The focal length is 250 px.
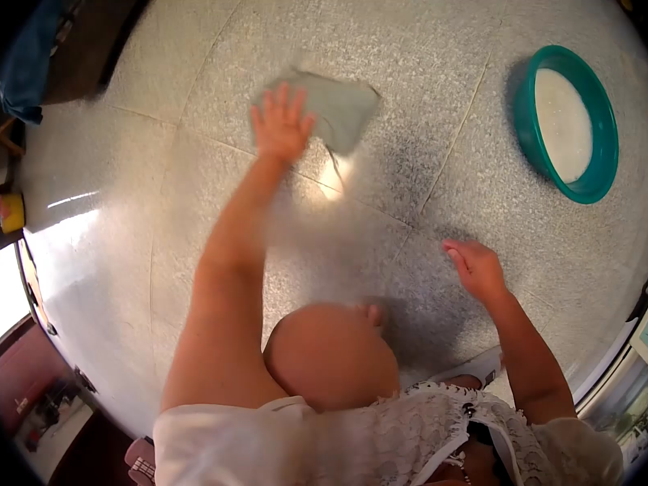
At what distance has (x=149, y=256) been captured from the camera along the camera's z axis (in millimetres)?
619

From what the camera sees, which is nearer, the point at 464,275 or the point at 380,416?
the point at 380,416

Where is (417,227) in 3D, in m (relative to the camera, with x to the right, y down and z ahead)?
(0.196, -0.033, 0.500)

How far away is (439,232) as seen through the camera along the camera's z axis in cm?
49.9

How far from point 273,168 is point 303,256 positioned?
0.228 meters

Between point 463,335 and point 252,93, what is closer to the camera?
point 252,93

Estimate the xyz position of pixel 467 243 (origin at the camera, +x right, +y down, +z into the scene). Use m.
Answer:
(0.258, 0.002, 0.396)

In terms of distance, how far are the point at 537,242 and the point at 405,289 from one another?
1.280 feet

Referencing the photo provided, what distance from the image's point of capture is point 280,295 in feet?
1.923

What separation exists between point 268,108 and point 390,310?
20.81 inches

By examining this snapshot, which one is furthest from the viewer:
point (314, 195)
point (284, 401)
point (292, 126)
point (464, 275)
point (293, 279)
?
point (293, 279)

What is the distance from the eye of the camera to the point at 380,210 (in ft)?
1.632

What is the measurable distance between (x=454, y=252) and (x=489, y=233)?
17.6 cm

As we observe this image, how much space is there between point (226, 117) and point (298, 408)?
55.3 cm

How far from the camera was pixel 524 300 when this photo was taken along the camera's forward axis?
52.8cm

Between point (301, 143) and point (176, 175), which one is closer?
point (301, 143)

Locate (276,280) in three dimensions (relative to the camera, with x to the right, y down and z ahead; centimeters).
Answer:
(-11.2, 8.8, 57.5)

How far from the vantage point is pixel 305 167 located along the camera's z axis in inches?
19.21

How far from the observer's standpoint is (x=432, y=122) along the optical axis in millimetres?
426

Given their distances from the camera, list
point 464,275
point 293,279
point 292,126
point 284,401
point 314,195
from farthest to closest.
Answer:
point 293,279 → point 314,195 → point 292,126 → point 464,275 → point 284,401

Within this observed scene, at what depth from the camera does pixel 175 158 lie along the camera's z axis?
0.522m

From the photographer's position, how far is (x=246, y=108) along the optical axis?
0.464 metres

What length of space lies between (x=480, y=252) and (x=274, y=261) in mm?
431
